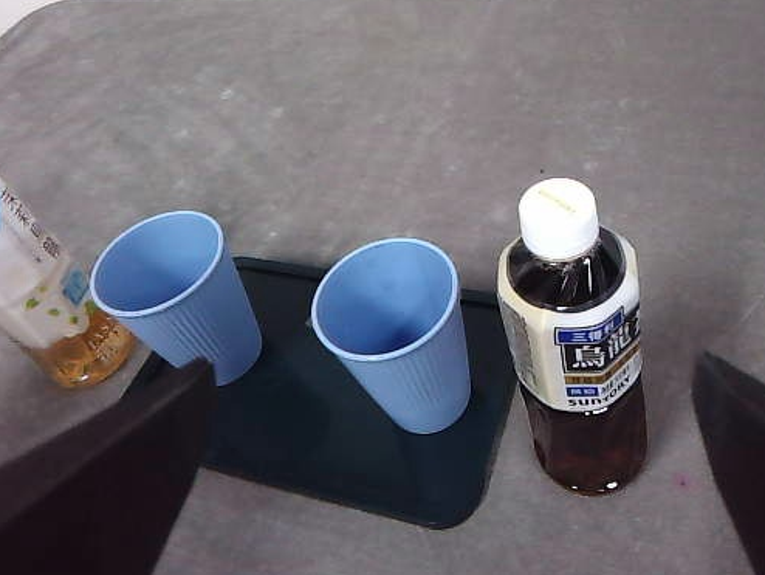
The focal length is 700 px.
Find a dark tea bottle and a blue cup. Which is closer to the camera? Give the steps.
Dark tea bottle: at (567, 281), depth ~ 28.1 cm
Blue cup: at (164, 278), depth ~ 47.4 cm
Depths: 28.1 < 47.4
Closer: dark tea bottle
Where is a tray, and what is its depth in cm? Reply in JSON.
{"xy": [295, 425], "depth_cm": 45.5}
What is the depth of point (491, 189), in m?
0.58
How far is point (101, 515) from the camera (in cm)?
9.0
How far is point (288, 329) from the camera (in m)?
0.51
